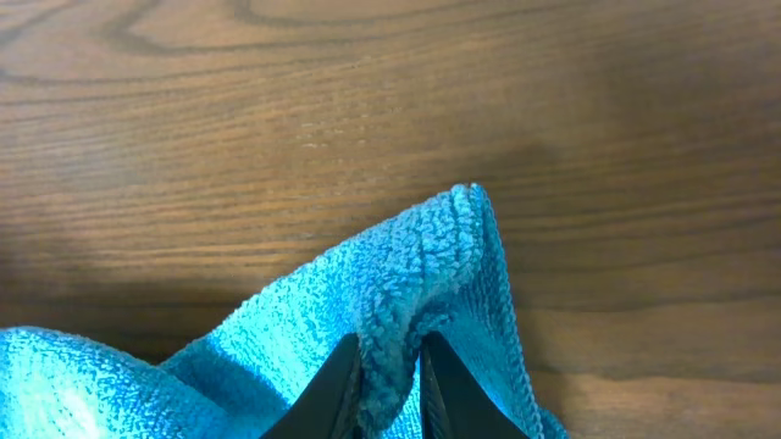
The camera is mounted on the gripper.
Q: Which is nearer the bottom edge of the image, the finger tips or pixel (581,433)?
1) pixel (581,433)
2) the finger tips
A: 1)
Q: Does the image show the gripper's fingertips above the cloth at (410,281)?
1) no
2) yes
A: 1)
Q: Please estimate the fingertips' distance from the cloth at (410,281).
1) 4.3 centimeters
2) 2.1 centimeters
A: 2)
